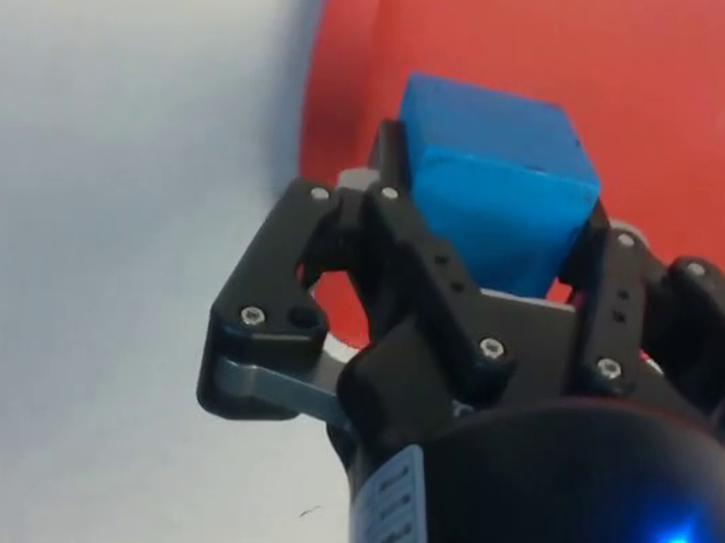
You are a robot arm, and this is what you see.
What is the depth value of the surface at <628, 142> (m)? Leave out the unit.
0.385
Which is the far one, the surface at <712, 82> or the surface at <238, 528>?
surface at <238, 528>
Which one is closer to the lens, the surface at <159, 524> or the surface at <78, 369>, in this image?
surface at <78, 369>
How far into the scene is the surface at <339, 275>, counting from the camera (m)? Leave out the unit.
0.387
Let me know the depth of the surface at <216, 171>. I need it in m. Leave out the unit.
0.374
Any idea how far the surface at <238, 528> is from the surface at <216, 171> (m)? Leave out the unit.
0.246
